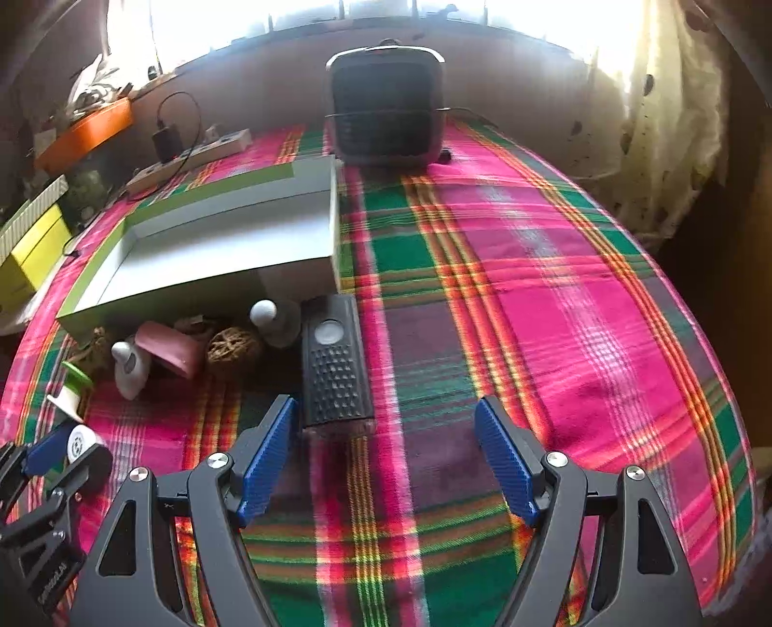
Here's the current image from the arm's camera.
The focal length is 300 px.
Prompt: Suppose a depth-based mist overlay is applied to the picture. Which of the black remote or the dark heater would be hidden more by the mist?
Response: the dark heater

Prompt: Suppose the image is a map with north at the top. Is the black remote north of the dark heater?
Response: no

